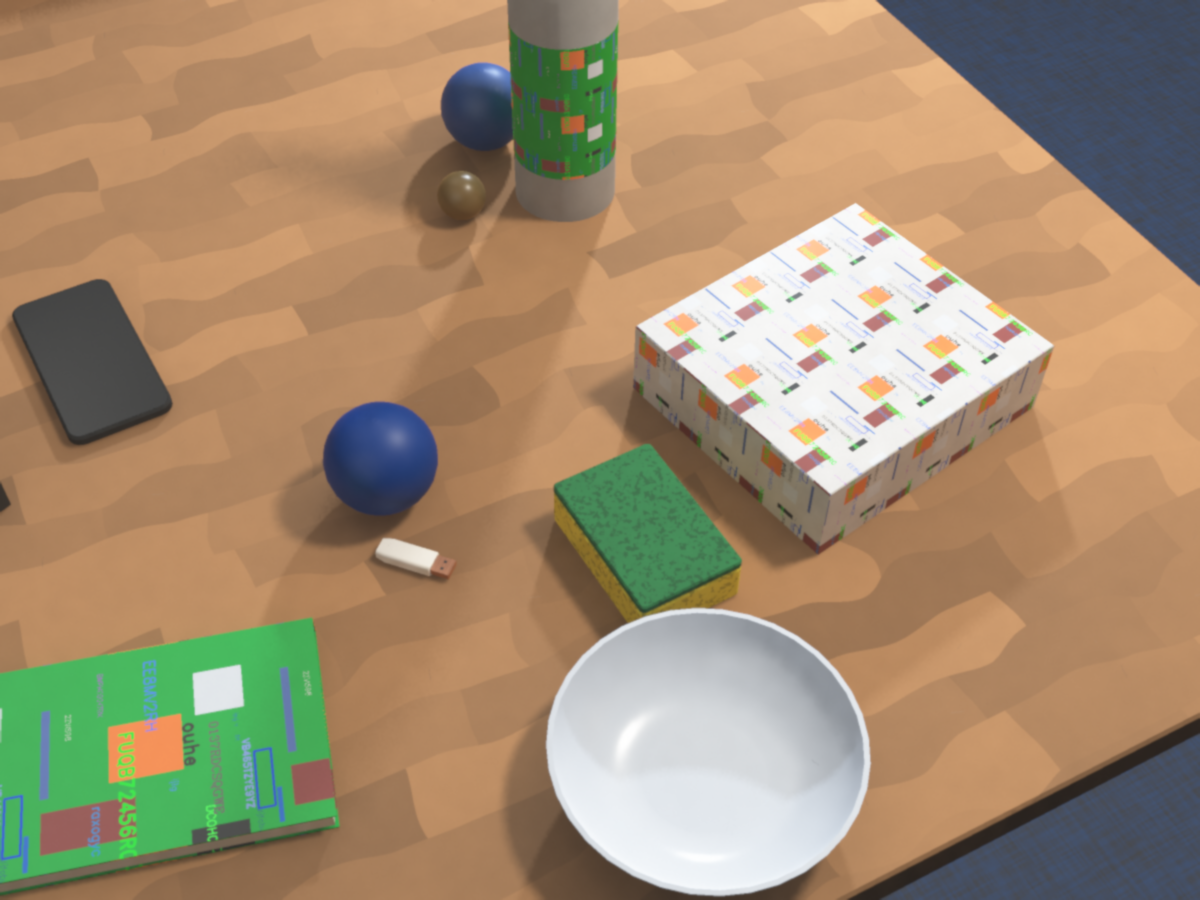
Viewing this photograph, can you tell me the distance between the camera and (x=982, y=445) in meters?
0.960

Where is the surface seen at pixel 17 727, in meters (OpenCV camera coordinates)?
(-0.317, 0.151, 0.803)

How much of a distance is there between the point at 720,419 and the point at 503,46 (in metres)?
0.491

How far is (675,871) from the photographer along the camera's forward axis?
0.749 m

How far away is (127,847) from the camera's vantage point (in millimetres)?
757

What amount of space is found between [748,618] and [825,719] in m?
0.069

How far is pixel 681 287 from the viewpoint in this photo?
1056mm

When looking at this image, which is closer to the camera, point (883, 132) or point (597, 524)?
point (597, 524)

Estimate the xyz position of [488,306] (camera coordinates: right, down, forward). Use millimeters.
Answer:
(-79, -101, 1042)

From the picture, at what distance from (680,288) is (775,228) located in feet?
0.324

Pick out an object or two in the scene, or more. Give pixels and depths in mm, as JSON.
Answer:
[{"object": "plug", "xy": [415, 558], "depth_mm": 886}, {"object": "bowl", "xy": [708, 751], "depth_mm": 807}]

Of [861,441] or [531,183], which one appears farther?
[531,183]

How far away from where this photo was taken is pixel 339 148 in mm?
1158

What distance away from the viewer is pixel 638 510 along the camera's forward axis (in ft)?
2.884

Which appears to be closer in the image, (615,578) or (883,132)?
(615,578)

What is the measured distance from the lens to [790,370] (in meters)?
0.921

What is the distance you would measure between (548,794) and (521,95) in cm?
49.6

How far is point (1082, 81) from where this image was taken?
2.668 metres
